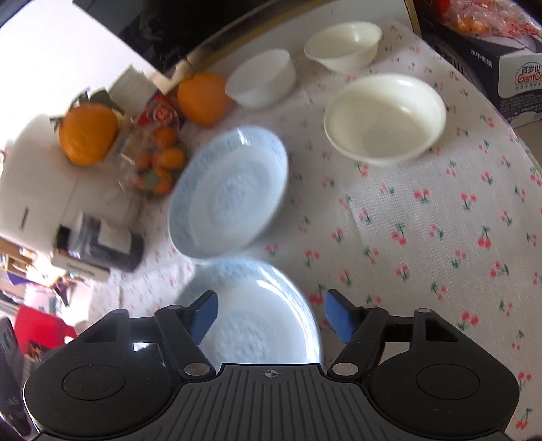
Is it more than 8.1 cm from the camera to point 437,154? Write 1 for yes and 0 for no.
Answer: 1
Judge whether point 106,61 lies more than 23 cm away from the camera. Write 1 for yes and 0 for no.
Answer: 1
Which has the lower depth value, point 195,63 or point 463,204?
Answer: Point 463,204
What distance separates point 108,163 from the camera? Round it.
Answer: Roughly 32 cm
